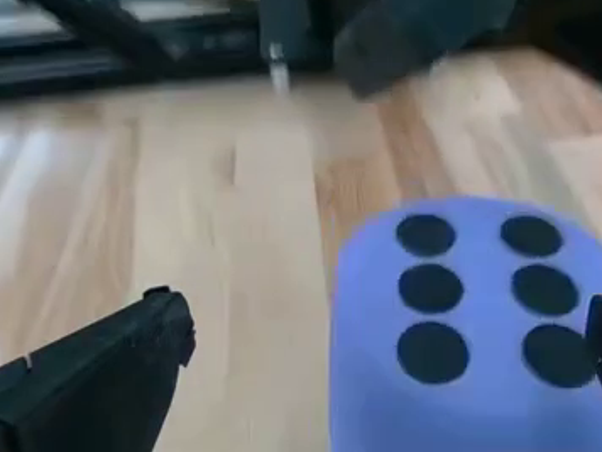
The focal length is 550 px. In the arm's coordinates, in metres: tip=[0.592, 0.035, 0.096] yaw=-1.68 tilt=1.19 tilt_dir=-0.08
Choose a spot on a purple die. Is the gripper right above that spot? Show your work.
Purple die: pixel (484, 356)
Where the gripper would land: (393, 383)
Offset right in the picture ~ 0.022 m
Offset up in the picture ~ 0.005 m
Picture right, in the arm's axes = (cos(yaw), sin(yaw)) = (cos(-1.68), sin(-1.68)) = (-0.109, -0.994)
Picture up, in the arm's axes = (-sin(yaw), cos(yaw)) = (0.994, -0.109)
Move = offset right * picture right + offset up * picture up = 0.022 * (-0.109, -0.994) + 0.005 * (0.994, -0.109) = (0.003, -0.022) m
Target = tip + move = (0.592, 0.035) + (0.003, -0.022) = (0.595, 0.013) m
Distance to move = sqrt(0.003**2 + (-0.022)**2) = 0.022 m
Lined up (within 0.02 m)? 0.022 >= 0.02, so no
